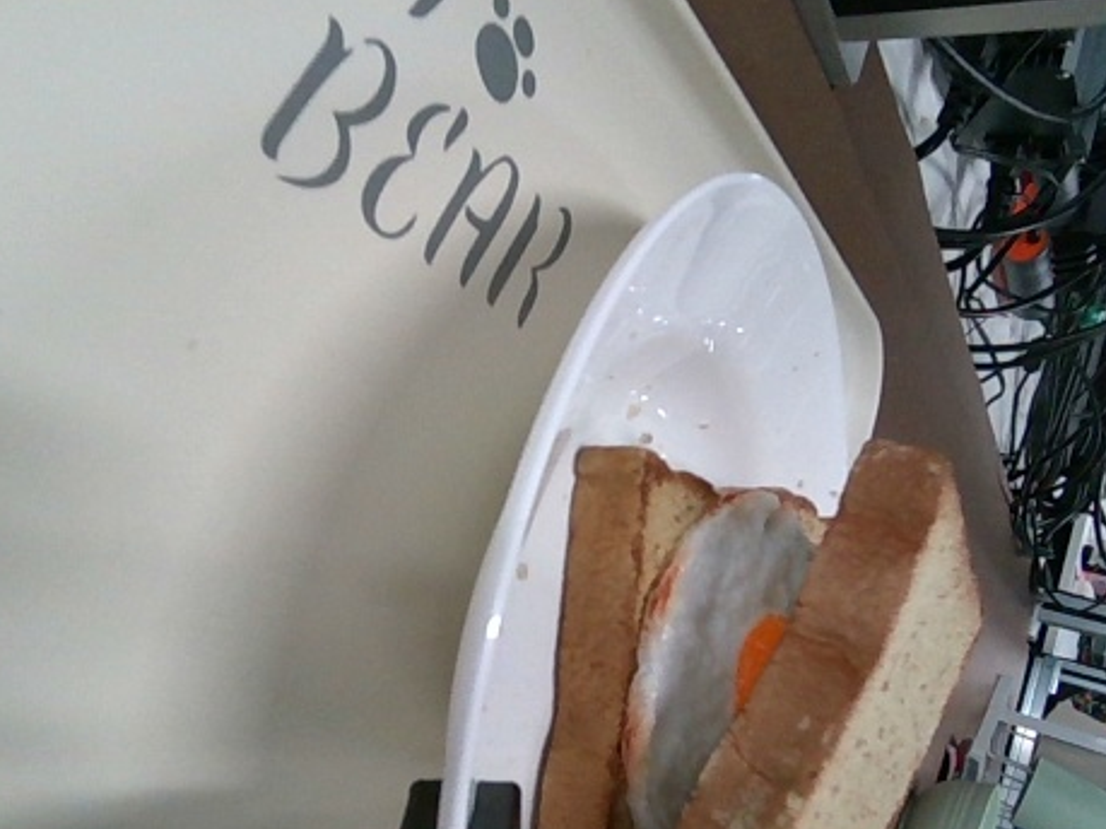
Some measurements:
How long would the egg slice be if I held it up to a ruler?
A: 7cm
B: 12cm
A: 7cm
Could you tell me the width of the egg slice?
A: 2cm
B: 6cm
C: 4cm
A: 2cm
